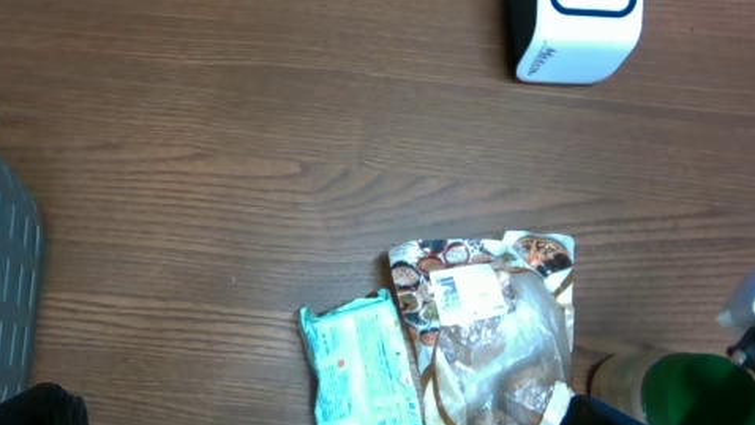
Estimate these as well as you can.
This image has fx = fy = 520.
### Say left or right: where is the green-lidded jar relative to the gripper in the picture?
Right.

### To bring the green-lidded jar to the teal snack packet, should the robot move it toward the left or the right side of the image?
Left.

